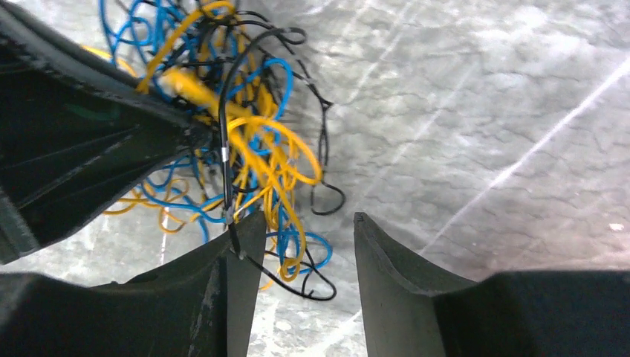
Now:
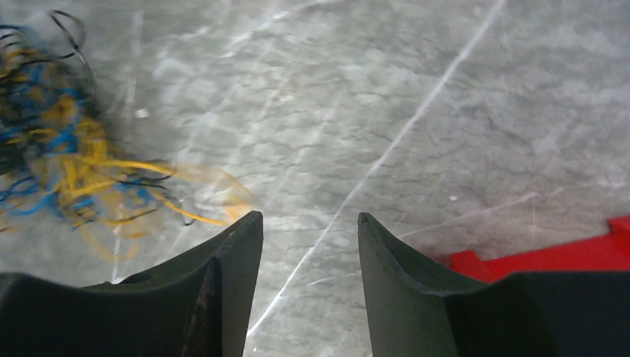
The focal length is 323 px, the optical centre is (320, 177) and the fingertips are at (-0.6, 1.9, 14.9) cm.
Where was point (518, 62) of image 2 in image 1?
out of view
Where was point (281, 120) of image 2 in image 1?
[378, 105]
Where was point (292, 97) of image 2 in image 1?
[397, 73]
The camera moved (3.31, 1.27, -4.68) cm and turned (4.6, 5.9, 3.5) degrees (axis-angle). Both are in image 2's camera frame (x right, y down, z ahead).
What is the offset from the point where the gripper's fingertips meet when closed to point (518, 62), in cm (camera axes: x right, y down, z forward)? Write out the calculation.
Same point in image 1: out of view, so can't triangulate
Depth ~ 17.5 cm
Right of the camera = (x - centre x) * depth / focal length = (518 - 320) * 17.5 / 323 = 10.7 cm
Down from the camera = (y - centre y) * depth / focal length = (62 - 177) * 17.5 / 323 = -6.2 cm
Offset = (right, down, depth) - fingertips = (10.7, -6.2, 17.5) - (-0.6, 1.9, 14.9) = (11.3, -8.1, 2.6) cm
Would the fingertips close on that exact spot? no
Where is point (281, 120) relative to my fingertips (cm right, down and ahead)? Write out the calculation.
Same point in image 1: (378, 105)
Lens distortion: small
Without the rotation = (378, 105) rotated by (-4.6, -5.9, -3.5) degrees = (340, 130)
Shift in x = 340 - 281 = 59 px
Pixels from centre = 340 - 320 = 20 px
Depth = (focal length * move right - pixels from centre * move ahead) / shift = (323 * 3.31 - 20 * (-4.68)) / 59 = (1069.13 - (-93.6)) / 59 = 1162.73 / 59 = 19.7 cm
Right of the camera = (x - centre x) * depth / focal length = (281 - 320) * 19.7 / 323 = -2.4 cm
Down from the camera = (y - centre y) * depth / focal length = (120 - 177) * 19.7 / 323 = -3.5 cm
Offset = (right, down, depth) - fingertips = (-2.4, -3.5, 19.7) - (-0.6, 1.9, 14.9) = (-1.8, -5.4, 4.8) cm
Would the fingertips close on that exact spot? no
